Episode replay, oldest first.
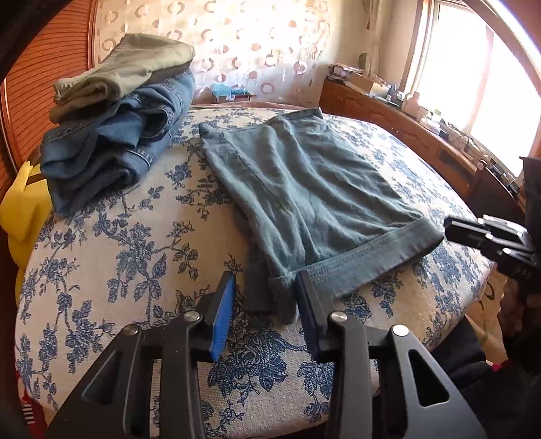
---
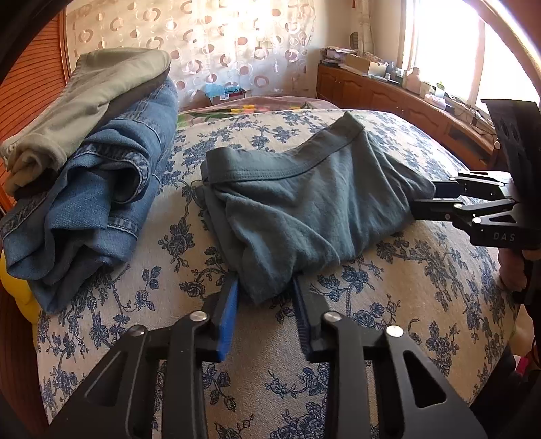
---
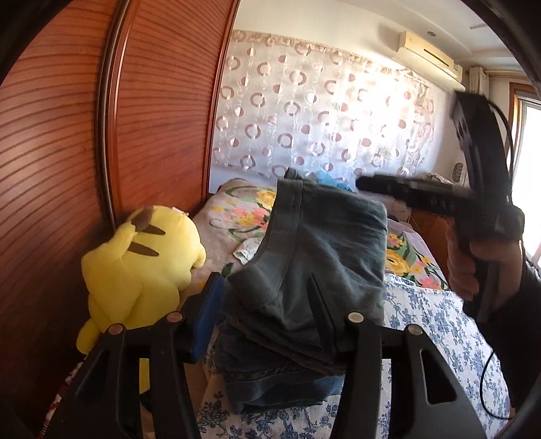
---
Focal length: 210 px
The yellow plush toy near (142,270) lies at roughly 39 centimeters from the camera.
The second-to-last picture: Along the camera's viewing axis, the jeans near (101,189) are 10 centimeters out.
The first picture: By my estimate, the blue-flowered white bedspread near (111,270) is 12 centimeters from the camera.
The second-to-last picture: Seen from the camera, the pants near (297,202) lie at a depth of 14 centimeters.
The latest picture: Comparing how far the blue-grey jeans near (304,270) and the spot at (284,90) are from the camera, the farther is the spot at (284,90).
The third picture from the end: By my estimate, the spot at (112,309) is 10 centimeters from the camera.
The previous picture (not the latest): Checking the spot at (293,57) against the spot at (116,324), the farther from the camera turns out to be the spot at (293,57).
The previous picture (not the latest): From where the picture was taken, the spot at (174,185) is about 20 centimeters away.
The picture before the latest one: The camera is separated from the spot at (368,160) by 17 centimeters.
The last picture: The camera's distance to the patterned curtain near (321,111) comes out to 165 centimeters.
